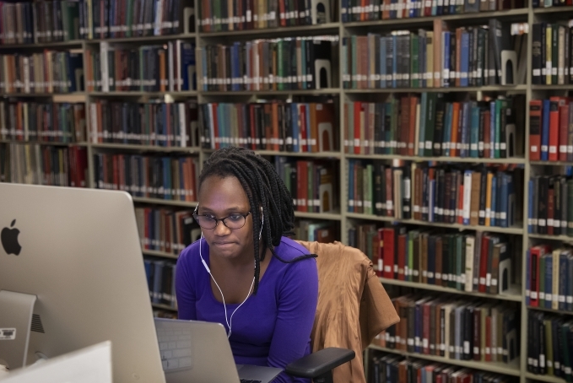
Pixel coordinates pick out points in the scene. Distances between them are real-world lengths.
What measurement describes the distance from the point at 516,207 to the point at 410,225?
1.90 ft

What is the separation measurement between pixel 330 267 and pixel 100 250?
991 mm

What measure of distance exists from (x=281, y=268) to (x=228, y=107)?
206 cm

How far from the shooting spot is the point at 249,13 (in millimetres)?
3631

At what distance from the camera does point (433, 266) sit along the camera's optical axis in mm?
3236

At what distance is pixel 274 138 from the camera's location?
3629 mm

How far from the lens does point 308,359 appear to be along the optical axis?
5.54 ft

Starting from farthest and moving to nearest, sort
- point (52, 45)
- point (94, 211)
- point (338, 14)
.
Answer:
point (52, 45) > point (338, 14) > point (94, 211)

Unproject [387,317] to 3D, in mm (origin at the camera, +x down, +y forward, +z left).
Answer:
(388, 2095, -312)

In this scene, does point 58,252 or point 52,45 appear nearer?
point 58,252

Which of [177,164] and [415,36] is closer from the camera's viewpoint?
[415,36]

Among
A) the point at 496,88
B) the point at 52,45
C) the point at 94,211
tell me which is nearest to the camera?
the point at 94,211

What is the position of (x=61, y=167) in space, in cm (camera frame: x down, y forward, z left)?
(-16, 455, 150)

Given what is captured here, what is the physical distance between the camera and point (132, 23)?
408cm

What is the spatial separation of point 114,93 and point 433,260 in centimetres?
223

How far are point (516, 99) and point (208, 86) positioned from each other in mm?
1670

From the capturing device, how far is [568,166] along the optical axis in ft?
9.99

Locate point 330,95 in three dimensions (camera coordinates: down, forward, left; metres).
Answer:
(-0.52, 3.68, -0.24)

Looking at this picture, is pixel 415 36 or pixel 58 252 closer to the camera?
pixel 58 252

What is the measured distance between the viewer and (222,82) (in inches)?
149

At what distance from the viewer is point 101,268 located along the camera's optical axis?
3.94 ft

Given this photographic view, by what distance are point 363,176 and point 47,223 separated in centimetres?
231

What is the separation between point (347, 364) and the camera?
1909 millimetres
